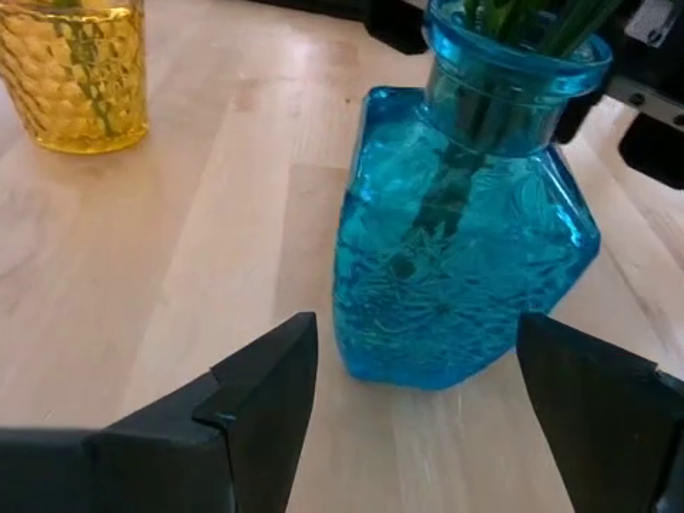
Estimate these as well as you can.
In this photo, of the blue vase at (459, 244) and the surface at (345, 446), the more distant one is the surface at (345, 446).
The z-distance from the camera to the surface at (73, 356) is 17 cm.
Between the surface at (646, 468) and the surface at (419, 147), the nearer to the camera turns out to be the surface at (646, 468).
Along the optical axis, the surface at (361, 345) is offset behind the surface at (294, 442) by 7 cm.
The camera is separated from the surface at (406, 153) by 12 cm.
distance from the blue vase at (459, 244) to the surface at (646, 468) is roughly 7 cm
